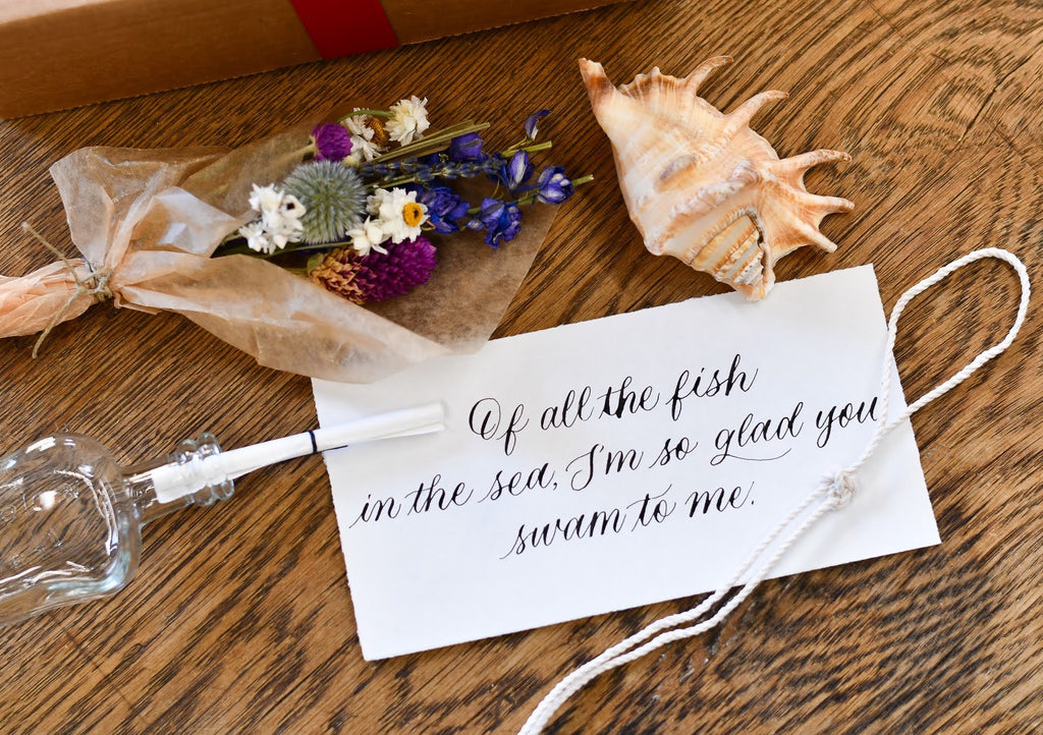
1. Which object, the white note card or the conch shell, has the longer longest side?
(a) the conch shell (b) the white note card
b
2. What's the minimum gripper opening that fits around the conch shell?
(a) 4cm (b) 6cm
b
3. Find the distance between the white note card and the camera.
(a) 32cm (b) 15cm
a
